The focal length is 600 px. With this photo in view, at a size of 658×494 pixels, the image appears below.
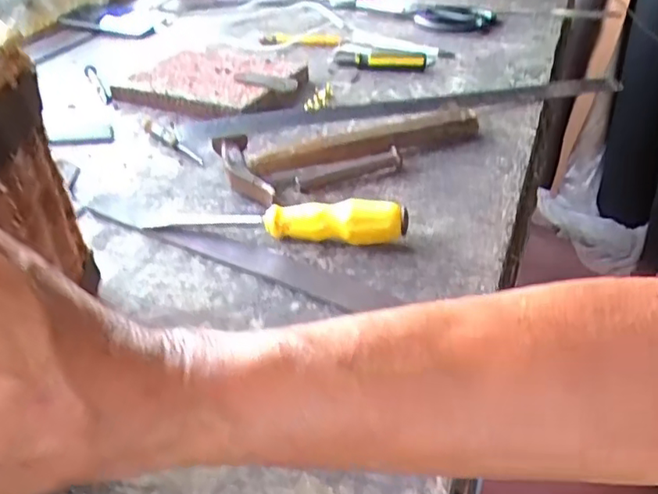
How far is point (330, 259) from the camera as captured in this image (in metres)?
0.44

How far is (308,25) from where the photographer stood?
37.37 inches

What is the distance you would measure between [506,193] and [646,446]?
0.31m

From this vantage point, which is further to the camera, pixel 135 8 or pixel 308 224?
pixel 135 8

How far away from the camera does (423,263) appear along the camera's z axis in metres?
0.43

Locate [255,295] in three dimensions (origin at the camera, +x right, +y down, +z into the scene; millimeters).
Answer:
(-49, 33, 403)

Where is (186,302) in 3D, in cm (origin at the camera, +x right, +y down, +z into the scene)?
(-9.5, 3.7, 40.2)

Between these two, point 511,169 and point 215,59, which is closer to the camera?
point 511,169

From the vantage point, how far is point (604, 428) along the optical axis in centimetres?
21.1

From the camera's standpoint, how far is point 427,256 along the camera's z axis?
0.44 meters

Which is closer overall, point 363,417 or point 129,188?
point 363,417

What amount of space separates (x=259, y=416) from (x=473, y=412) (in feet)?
0.24

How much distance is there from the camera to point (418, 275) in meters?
0.42

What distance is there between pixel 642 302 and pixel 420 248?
0.22 m

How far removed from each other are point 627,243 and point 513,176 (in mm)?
1548

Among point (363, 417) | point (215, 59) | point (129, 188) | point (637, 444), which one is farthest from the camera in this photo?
point (215, 59)

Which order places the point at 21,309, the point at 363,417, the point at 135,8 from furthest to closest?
the point at 135,8 > the point at 363,417 > the point at 21,309

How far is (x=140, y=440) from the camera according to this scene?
169 mm

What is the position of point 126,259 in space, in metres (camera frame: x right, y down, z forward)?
(-0.148, 0.009, 0.442)

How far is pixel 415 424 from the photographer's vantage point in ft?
0.65

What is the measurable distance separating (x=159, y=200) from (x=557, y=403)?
395 mm

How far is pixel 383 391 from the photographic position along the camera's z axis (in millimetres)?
194

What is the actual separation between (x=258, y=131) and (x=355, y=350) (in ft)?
1.35
